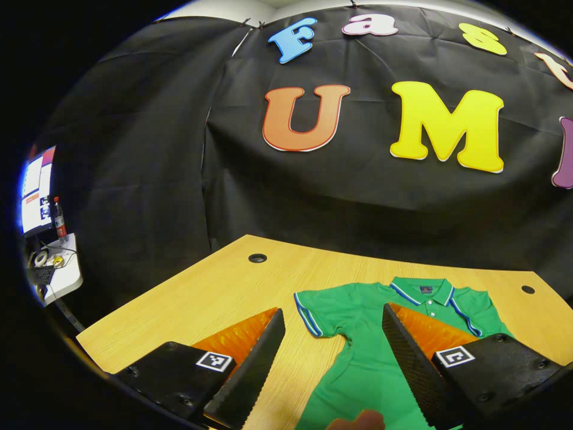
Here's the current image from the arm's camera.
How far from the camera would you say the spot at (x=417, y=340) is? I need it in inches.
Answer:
2.4
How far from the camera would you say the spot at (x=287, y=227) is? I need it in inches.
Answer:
24.7
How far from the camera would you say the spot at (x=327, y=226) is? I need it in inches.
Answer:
22.2
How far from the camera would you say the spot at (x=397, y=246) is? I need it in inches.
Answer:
19.2
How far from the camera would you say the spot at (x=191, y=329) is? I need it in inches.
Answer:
9.9
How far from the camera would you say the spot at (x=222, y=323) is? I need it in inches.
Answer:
11.0
